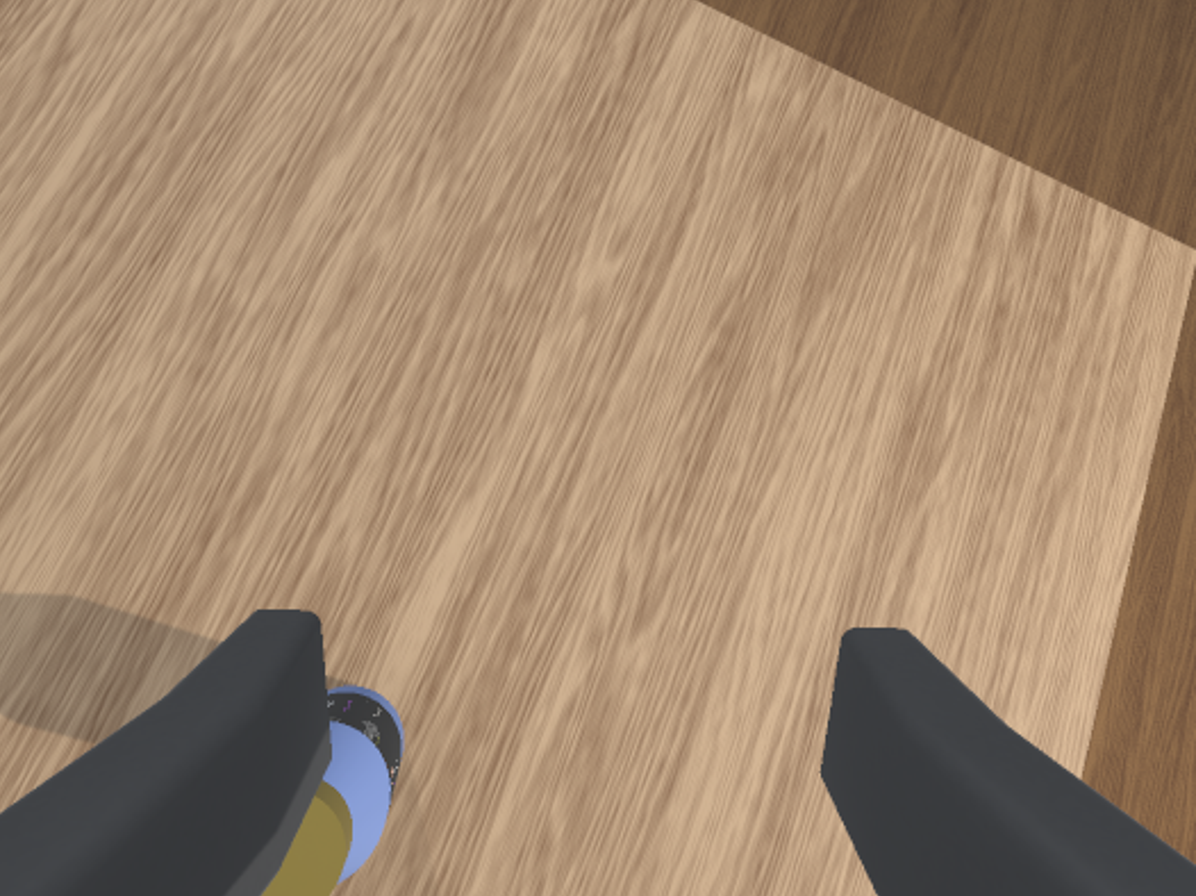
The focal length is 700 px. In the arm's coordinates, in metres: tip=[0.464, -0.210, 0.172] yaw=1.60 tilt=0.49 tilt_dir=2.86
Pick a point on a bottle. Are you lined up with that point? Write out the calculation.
Bottle: pixel (339, 806)
Spot straight below the gripper: (486, 603)
Offset right in the image ~ -0.040 m
Offset up in the image ~ -0.047 m
Image right, in the arm's axes = (cos(yaw), sin(yaw)) = (cos(1.60), sin(1.60)) = (-0.029, 1.000)
Image up, in the arm's axes = (-sin(yaw), cos(yaw)) = (-1.000, -0.029)
Move = offset right * image right + offset up * image up = -0.040 * (-0.029, 1.000) + (-0.047) * (-1.000, -0.029) = (0.048, -0.039) m
New position = tip + move = (0.464, -0.210) + (0.048, -0.039) = (0.512, -0.249) m
Length of the move = sqrt(0.048**2 + (-0.039)**2) = 0.062 m
Lined up (within 0.02 m)? 0.062 >= 0.02, so no
